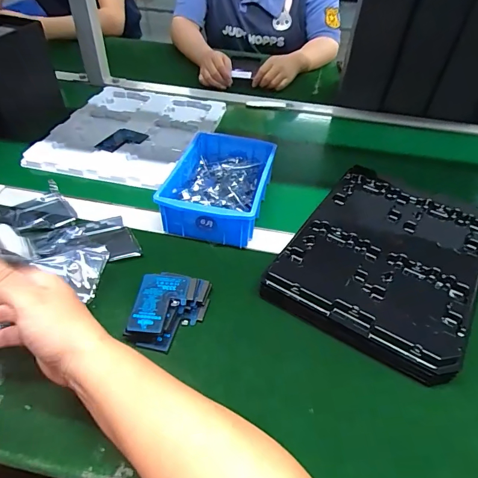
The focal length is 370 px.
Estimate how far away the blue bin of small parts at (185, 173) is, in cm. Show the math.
Opposite edges: (224, 133), (199, 240)
Real size ≈ 16.2 cm
Size in pixels = sqrt((224 - 199)^2 + (240 - 133)^2) = 110 px
Distance from the camera = focal length * real size / size in pixels = 370 * 16.2 / 110 = 54.5 cm
